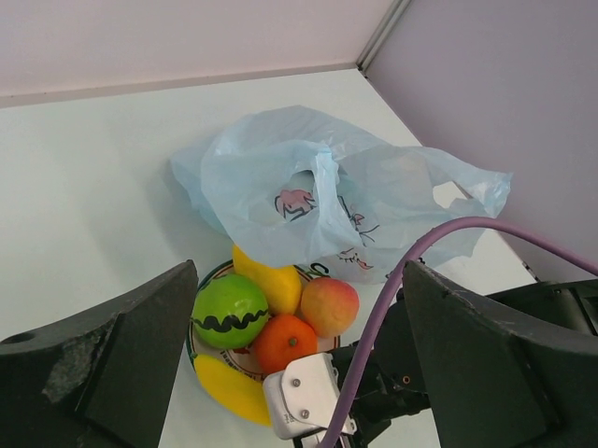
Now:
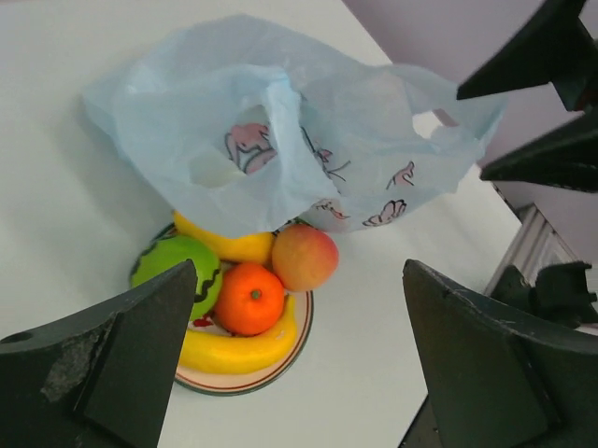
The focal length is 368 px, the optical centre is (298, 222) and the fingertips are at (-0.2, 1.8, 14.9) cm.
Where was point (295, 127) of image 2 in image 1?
[332, 187]
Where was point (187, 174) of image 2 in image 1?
[247, 216]
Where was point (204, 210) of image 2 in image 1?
[258, 245]
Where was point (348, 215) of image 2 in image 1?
[372, 265]
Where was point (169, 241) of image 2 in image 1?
[223, 279]
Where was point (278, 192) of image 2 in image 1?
[315, 232]
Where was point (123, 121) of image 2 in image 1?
[206, 175]
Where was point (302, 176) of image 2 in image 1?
[334, 223]
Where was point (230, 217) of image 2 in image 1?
[277, 252]
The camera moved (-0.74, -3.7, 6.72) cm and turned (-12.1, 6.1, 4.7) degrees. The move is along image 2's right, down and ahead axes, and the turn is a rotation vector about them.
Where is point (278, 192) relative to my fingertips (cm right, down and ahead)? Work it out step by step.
Match in image 1: (315, 232)
Lens distortion: small
Without the rotation = (315, 232) rotated by (12.1, -6.1, -4.7) degrees = (273, 154)
Parallax in y = 154 − 192 = -38 px
Pixels from centre = 154 − 222 = -68 px
Depth = (focal length × move down − pixels from centre × move ahead) / parallax = (368 × (-3.7) − (-68) × 6.72) / (-38) = (-1361.6 − (-456.96)) / (-38) = -904.64 / (-38) = 23.8 cm
Right of the camera = (x − centre x) × depth / focal length = (278 − 298) × 23.8 / 368 = -1.3 cm
Down from the camera = (y − centre y) × depth / focal length = (192 − 222) × 23.8 / 368 = -1.9 cm
From the fingertips = (right, down, depth) − fingertips = (-1.3, -1.9, 23.8) − (-0.2, 1.8, 14.9) = (-1.1, -3.7, 8.9) cm
Between the fingers? no
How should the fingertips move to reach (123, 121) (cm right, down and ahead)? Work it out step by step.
Match in image 1: (206, 175)
Lens distortion: small
Without the rotation = (206, 175) rotated by (12.1, -6.1, -4.7) degrees = (150, 100)
Parallax in x = 150 − 123 = 27 px
Pixels from centre = 150 − 298 = -148 px
Depth = (focal length × move right − pixels from centre × move ahead) / parallax = (368 × (-0.74) − (-148) × 6.72) / 27 = (-272.32 − (-994.56)) / 27 = 722.24 / 27 = 26.7 cm
Right of the camera = (x − centre x) × depth / focal length = (123 − 298) × 26.7 / 368 = -12.7 cm
Down from the camera = (y − centre y) × depth / focal length = (121 − 222) × 26.7 / 368 = -7.3 cm
From the fingertips = (right, down, depth) − fingertips = (-12.7, -7.3, 26.7) − (-0.2, 1.8, 14.9) = (-12.5, -9.1, 11.8) cm
Between the fingers? no
